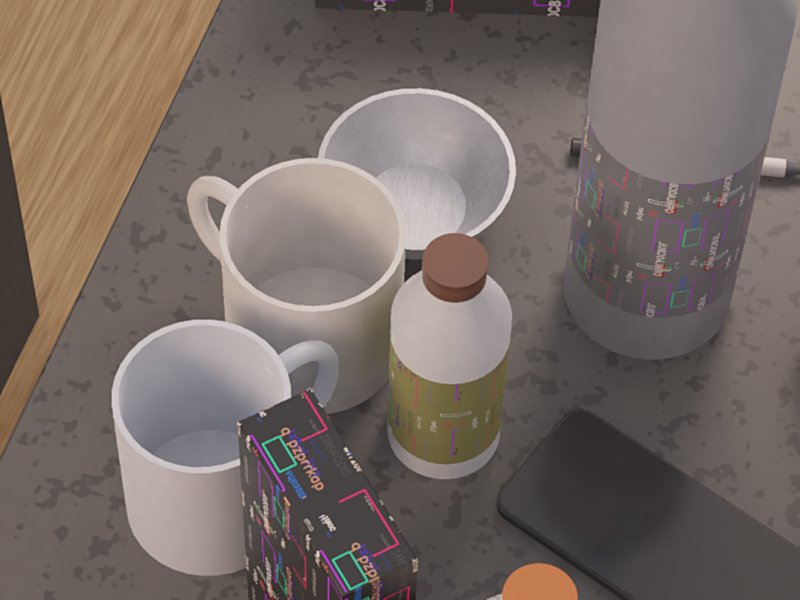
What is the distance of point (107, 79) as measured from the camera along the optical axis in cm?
250.1

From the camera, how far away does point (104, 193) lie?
7.967ft

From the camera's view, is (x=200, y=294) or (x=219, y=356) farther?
(x=200, y=294)

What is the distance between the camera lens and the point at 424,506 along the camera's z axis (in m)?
1.297

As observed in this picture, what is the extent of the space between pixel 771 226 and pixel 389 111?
0.213 metres

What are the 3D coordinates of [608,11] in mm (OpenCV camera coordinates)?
(93, -129, 1168)

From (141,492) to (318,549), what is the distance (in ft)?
0.572

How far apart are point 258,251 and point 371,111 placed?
4.30 inches

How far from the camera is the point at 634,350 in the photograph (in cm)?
134.2

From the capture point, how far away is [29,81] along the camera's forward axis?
2.498 meters

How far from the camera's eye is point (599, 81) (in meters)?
1.202

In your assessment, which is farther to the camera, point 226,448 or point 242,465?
point 226,448

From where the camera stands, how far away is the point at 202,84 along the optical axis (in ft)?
4.718

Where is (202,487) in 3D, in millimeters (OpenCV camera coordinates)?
(-91, 86, 1200)

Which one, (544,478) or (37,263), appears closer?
(544,478)

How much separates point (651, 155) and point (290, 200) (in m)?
0.204

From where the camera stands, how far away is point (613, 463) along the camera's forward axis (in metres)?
1.303

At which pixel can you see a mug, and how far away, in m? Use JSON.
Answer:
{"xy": [196, 426], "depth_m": 1.309}
